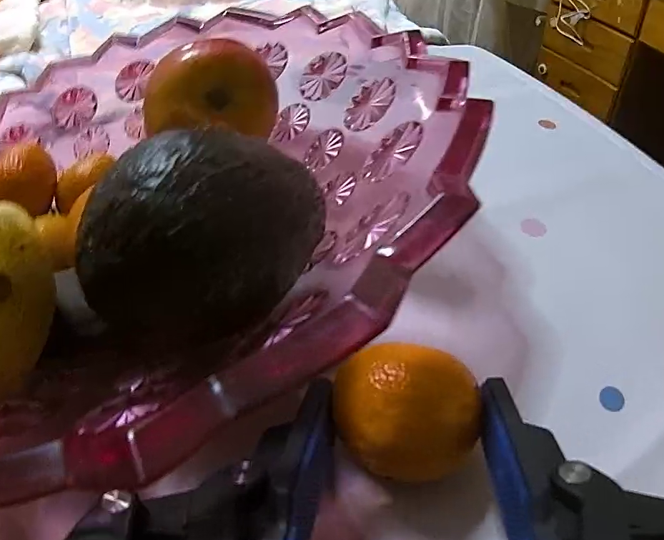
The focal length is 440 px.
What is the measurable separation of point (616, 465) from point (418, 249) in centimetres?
10.4

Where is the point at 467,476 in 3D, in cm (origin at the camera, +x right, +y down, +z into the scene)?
(3.9, 6.3, 11.7)

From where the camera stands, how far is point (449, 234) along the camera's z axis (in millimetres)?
88

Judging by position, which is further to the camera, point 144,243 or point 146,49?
point 146,49

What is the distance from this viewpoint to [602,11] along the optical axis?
0.849 meters

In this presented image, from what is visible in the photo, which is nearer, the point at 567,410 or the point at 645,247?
the point at 567,410

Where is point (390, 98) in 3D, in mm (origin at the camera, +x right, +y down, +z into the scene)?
(23, -73, 176)

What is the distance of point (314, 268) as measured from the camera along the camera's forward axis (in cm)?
13.6

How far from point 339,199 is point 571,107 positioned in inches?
8.90

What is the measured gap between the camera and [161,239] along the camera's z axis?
8.8 centimetres

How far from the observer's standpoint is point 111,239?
0.286 ft

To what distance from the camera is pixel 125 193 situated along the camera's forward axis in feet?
0.291

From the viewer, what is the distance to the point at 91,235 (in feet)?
0.290

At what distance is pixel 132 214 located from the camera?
0.087 m

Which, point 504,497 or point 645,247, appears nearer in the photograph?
point 504,497

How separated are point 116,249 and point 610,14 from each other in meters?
1.254

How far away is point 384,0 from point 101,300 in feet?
3.127
